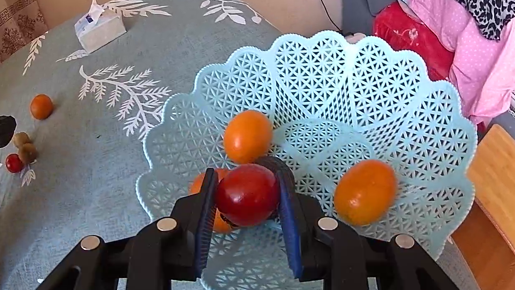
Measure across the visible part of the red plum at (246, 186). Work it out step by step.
Real size ≈ 2.8 cm
Edges: (244, 164), (251, 226)
Size in the image = √((251 − 244)² + (226 − 164)²) = 62 px
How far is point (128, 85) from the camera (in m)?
0.32
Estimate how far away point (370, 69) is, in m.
0.20
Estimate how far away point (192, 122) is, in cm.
20.5
